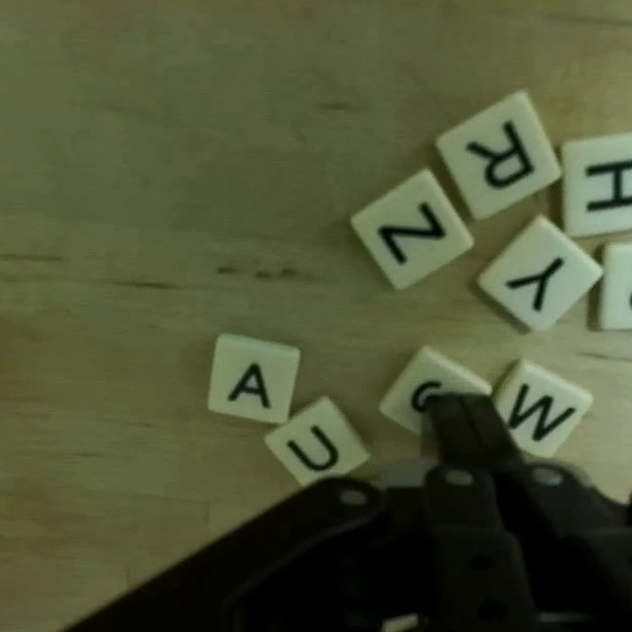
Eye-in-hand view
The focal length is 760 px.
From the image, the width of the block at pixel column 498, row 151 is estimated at 19 millimetres.
